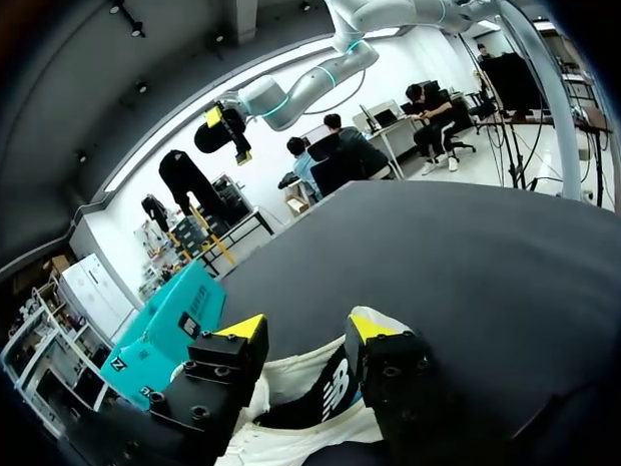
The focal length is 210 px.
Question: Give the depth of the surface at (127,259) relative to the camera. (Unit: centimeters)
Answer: 254.7 cm

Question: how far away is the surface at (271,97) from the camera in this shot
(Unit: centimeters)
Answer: 48.0 cm

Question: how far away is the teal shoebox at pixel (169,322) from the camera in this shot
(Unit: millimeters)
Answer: 325 mm

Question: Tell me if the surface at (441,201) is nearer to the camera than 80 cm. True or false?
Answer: true

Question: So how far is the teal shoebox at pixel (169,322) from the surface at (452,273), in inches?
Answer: 19.4 in

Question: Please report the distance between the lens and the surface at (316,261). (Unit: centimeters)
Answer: 49.4 cm

